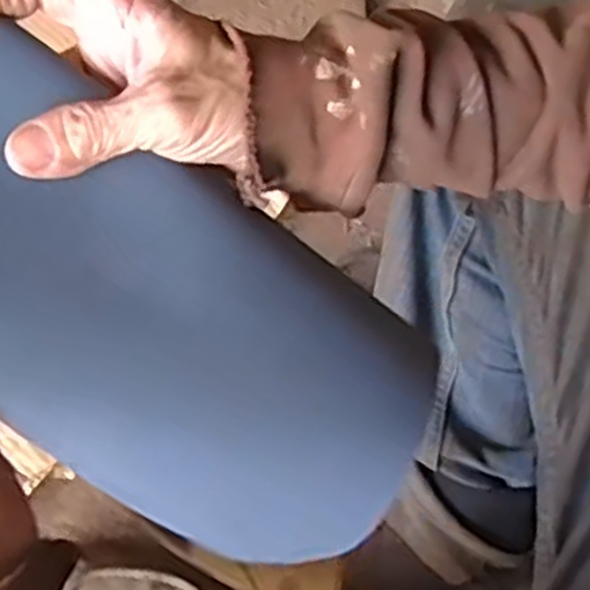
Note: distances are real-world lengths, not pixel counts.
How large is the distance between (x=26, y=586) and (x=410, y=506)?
0.42 metres

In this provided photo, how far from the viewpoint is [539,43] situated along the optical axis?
347 mm

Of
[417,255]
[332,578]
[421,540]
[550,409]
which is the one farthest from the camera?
[421,540]

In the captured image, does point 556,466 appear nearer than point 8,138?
No

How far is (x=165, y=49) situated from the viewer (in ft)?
1.01

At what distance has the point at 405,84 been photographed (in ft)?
1.06

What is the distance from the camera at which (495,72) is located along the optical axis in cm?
34.2

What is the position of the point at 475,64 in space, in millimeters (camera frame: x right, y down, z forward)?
(71, -92, 338)

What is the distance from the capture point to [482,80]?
338mm

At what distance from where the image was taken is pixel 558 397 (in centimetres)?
47.3

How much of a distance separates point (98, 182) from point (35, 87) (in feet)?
0.16

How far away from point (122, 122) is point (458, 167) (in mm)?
142

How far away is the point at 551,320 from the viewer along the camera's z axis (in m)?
0.47

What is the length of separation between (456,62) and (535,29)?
0.140 ft

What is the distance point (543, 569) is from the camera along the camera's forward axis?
0.50 meters

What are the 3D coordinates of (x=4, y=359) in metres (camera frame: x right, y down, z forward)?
(-0.098, 0.022, 0.278)

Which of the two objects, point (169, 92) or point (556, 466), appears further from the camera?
point (556, 466)

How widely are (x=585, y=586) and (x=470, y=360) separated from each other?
15.9cm

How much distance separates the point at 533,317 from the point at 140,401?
25.7 cm

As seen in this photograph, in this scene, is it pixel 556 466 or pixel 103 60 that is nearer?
pixel 103 60

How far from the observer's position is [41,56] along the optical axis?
1.047ft

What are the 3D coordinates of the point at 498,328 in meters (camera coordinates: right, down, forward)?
(0.122, 0.018, 0.539)

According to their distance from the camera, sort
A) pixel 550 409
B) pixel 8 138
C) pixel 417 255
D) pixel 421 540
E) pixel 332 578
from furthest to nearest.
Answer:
pixel 421 540 → pixel 417 255 → pixel 550 409 → pixel 332 578 → pixel 8 138
